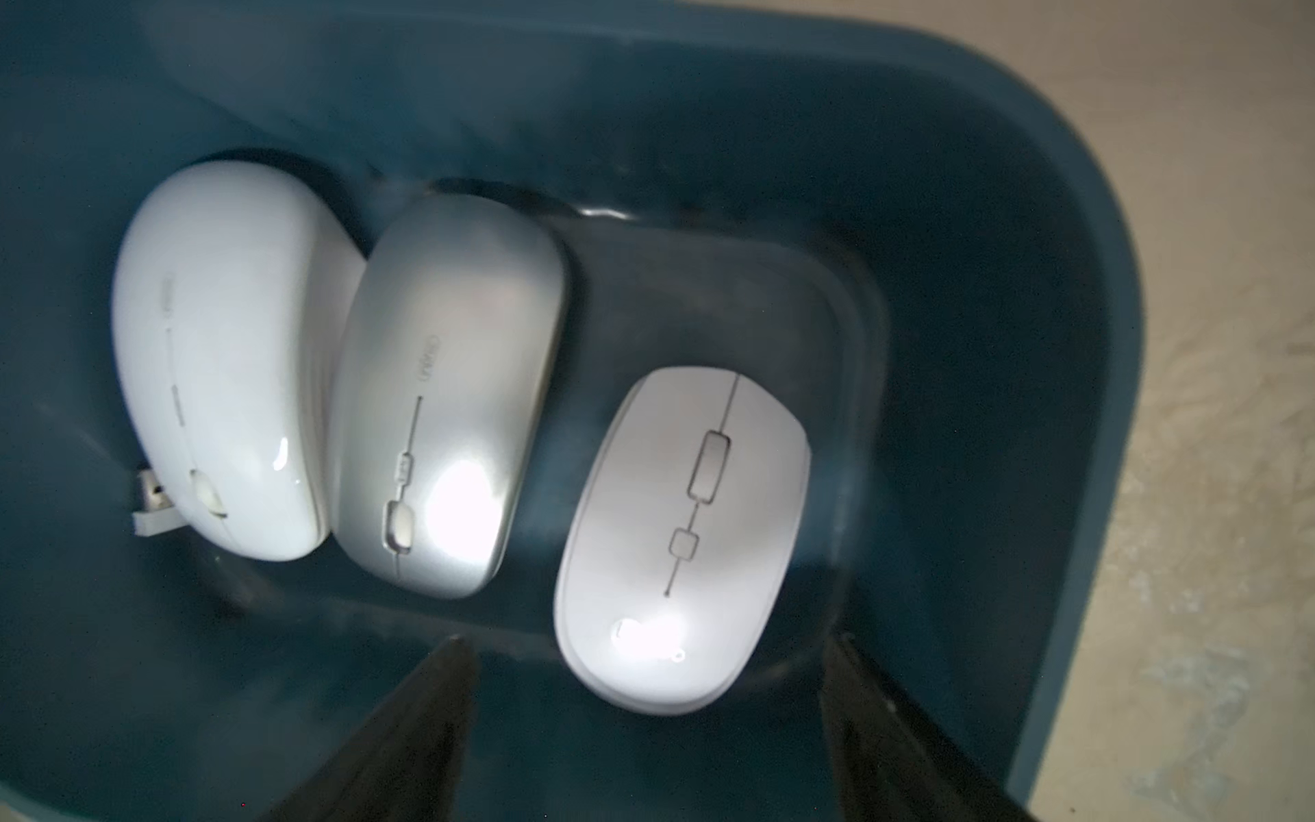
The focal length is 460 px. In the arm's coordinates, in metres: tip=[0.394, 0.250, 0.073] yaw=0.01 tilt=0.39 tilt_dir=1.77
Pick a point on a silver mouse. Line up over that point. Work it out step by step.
Silver mouse: pixel (454, 323)
Where the gripper would land: (659, 616)
Error right in the picture ≈ -0.053 m
Error up in the picture ≈ 0.069 m
Picture right, in the arm's axes = (cos(yaw), sin(yaw)) = (cos(0.01), sin(0.01)) = (1.000, 0.010)
Picture up, in the arm's axes = (-sin(yaw), cos(yaw)) = (-0.010, 1.000)
Move = error right × picture right + error up × picture up = -0.053 × (1.000, 0.010) + 0.069 × (-0.010, 1.000) = (-0.054, 0.068) m
New position = tip + move = (0.394, 0.250) + (-0.054, 0.068) = (0.340, 0.318) m
Length of the move = √((-0.054)² + 0.068²) = 0.087 m
Lined up before the move (within 0.02 m)? 0.087 ≥ 0.02, so no
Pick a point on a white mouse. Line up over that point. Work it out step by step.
White mouse: pixel (240, 269)
Where the gripper would land: (659, 616)
Error right in the picture ≈ -0.106 m
Error up in the picture ≈ 0.080 m
Picture right, in the arm's axes = (cos(yaw), sin(yaw)) = (cos(0.01), sin(0.01)) = (1.000, 0.010)
Picture up, in the arm's axes = (-sin(yaw), cos(yaw)) = (-0.010, 1.000)
Move = error right × picture right + error up × picture up = -0.106 × (1.000, 0.010) + 0.080 × (-0.010, 1.000) = (-0.107, 0.079) m
New position = tip + move = (0.394, 0.250) + (-0.107, 0.079) = (0.287, 0.329) m
Length of the move = √((-0.107)² + 0.079²) = 0.133 m
Lined up before the move (within 0.02 m)? 0.133 ≥ 0.02, so no
